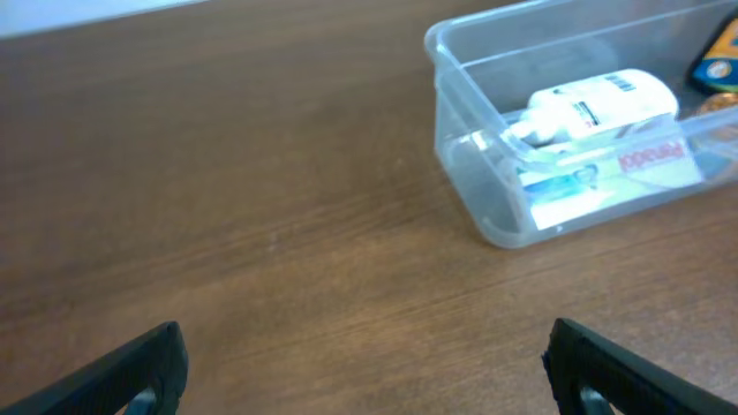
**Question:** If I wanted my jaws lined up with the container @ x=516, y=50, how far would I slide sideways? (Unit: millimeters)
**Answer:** 107 mm to the right.

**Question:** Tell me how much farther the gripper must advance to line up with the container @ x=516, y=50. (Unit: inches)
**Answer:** 8.9 in.

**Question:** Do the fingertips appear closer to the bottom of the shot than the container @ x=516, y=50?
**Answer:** Yes.

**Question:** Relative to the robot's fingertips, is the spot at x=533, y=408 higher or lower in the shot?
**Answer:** Lower.

